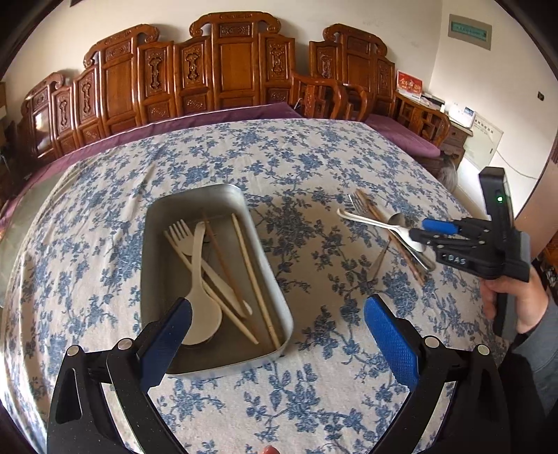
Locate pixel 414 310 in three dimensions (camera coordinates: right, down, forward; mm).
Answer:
(168, 90, 216)

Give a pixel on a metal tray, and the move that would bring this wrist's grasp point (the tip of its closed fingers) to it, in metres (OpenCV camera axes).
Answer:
(269,272), offset (-0.008, -0.003, 0.062)

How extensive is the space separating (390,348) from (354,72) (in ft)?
5.194

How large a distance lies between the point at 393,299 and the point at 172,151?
0.529 meters

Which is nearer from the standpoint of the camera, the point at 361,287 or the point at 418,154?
the point at 361,287

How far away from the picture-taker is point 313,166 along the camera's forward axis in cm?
41.1

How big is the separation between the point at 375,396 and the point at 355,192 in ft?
1.050

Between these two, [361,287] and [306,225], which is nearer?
[361,287]

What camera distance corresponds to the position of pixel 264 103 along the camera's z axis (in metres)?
1.082

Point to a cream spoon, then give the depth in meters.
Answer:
[201, 307], 0.189 meters

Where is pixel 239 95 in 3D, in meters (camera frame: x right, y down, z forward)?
(-0.223, -0.808, 1.013)

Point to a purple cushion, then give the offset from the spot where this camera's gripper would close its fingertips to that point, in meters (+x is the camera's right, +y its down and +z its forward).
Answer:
(223, 115), offset (-0.274, -0.643, 0.793)

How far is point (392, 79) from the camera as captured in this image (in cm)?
111.2

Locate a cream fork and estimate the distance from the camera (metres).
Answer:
(181, 232), 0.251 metres

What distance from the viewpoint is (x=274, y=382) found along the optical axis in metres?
0.165

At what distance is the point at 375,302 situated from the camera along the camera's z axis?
3.89 inches

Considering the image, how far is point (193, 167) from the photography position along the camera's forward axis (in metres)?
0.386

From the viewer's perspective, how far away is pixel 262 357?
5.36 inches

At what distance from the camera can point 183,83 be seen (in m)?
0.875

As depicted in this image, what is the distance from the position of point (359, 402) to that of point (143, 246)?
0.873ft

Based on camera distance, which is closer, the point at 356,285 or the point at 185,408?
the point at 185,408
